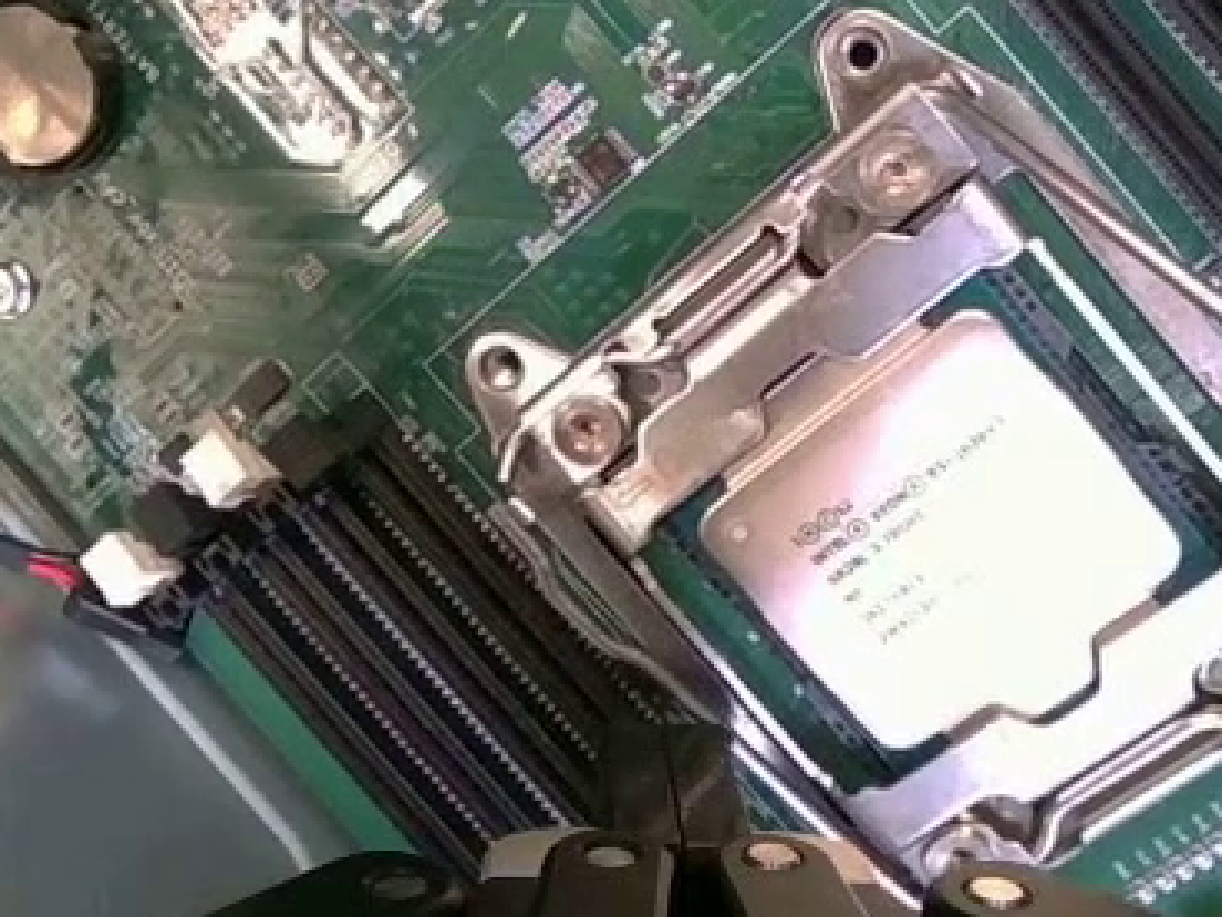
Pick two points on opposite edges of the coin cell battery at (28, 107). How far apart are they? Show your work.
True size ≈ 2.0 cm
Edge pixels: (28, 4), (28, 167)
Apparent size = 167 − 4 = 163 px
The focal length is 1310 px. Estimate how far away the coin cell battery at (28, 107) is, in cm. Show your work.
Depth = focal length × true size / apparent size = 1310 × 2.0 / 163 = 16.1 cm
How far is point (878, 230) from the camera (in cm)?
14.7
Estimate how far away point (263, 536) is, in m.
0.17
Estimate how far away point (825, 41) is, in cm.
14.6
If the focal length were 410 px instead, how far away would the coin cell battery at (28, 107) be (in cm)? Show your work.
Depth = focal length × true size / apparent size = 410 × 2.0 / 163 = 5.0 cm
